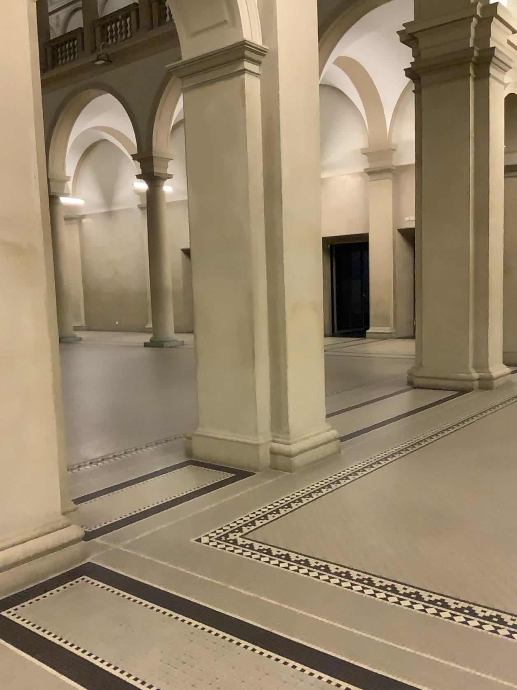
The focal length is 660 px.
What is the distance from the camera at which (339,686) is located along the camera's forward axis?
236cm

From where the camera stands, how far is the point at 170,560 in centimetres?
349

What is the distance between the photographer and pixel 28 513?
3350 mm

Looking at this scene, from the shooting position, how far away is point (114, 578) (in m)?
3.29

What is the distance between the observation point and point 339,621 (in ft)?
9.20

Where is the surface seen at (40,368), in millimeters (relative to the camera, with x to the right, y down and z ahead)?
(-1122, 122, 3383)

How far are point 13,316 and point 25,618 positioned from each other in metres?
1.41

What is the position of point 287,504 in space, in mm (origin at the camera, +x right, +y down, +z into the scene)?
(191, 1045, 4301)

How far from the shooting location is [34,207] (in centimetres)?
333

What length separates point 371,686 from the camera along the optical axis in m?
2.35

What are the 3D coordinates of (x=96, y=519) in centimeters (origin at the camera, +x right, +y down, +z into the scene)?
(-100, 108, 405)

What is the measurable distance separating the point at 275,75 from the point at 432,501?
3.29 m

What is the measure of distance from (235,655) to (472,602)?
111cm

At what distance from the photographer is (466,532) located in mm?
3732

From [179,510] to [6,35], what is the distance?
9.39ft

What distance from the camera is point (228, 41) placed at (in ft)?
16.1

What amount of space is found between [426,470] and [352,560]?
168 centimetres
